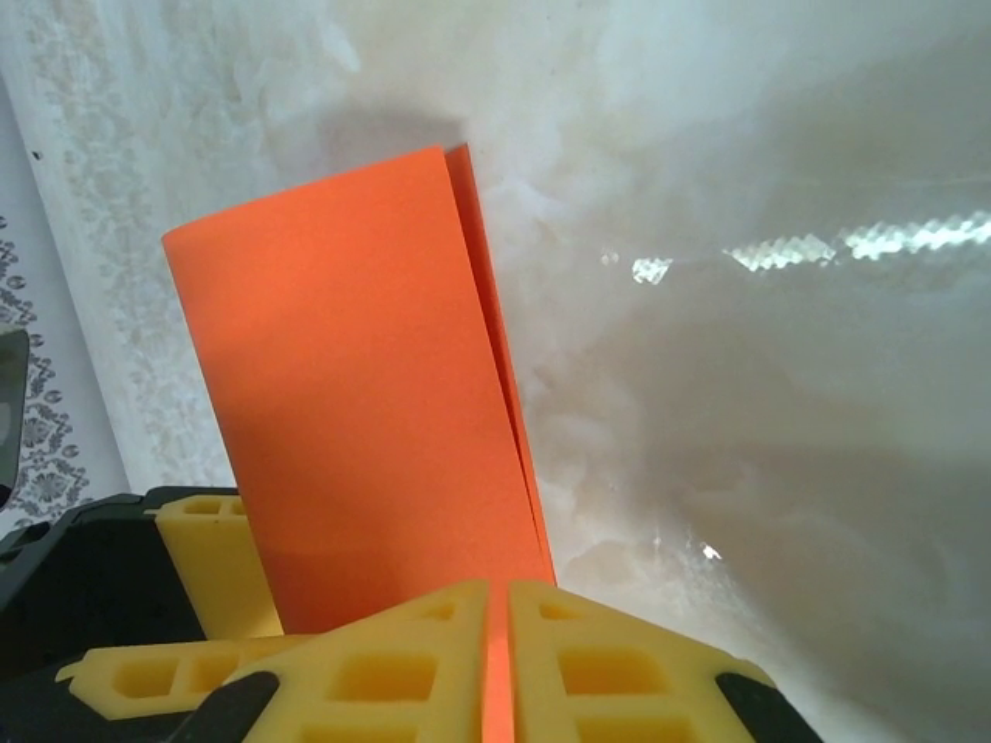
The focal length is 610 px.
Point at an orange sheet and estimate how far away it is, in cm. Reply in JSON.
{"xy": [338, 297], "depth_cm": 11.4}
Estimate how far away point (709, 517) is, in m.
0.09
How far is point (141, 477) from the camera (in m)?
0.55
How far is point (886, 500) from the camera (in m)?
0.07
